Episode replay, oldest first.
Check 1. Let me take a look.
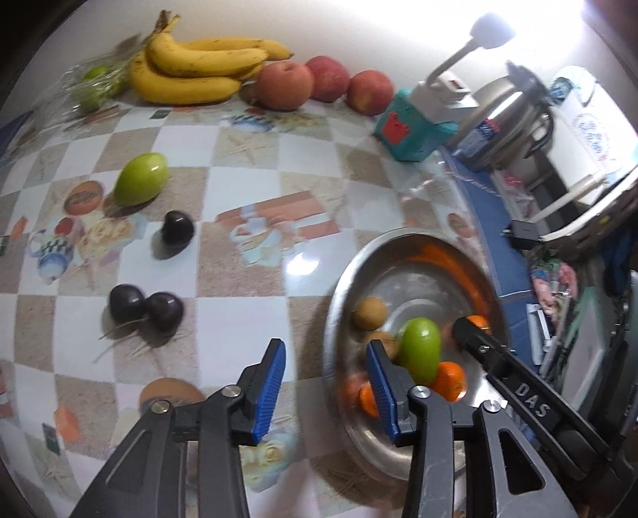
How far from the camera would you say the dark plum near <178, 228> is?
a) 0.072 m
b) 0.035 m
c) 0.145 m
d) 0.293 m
c
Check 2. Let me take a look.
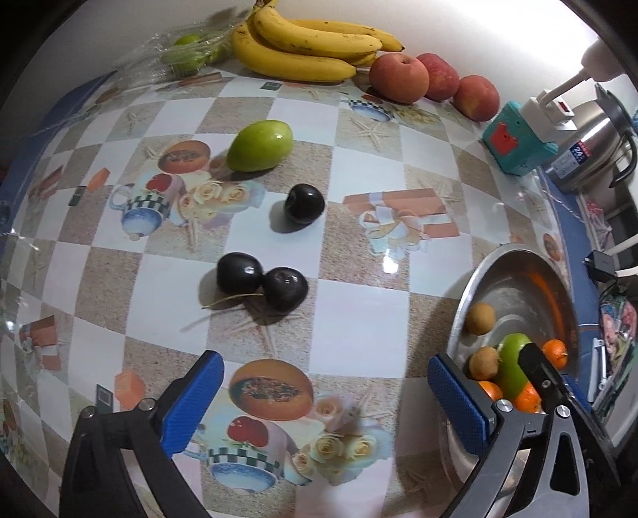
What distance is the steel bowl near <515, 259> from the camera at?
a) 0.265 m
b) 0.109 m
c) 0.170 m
c
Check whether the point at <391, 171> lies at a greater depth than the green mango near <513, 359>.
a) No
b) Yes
b
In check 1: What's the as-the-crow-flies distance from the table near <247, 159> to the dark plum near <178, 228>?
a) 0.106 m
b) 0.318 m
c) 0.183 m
a
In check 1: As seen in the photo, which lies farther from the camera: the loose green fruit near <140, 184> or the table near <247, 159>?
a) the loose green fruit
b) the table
b
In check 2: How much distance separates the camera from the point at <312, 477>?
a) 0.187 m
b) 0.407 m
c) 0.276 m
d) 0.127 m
d
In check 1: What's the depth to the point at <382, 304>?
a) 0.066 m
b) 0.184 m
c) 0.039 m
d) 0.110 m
b
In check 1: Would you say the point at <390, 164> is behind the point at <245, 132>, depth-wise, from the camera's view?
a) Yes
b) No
a
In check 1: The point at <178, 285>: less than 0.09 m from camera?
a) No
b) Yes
a
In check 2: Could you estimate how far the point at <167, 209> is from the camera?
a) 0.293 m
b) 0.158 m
b
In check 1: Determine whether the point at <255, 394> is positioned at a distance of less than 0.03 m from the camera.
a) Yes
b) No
b
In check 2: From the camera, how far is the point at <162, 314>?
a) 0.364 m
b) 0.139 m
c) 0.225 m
b
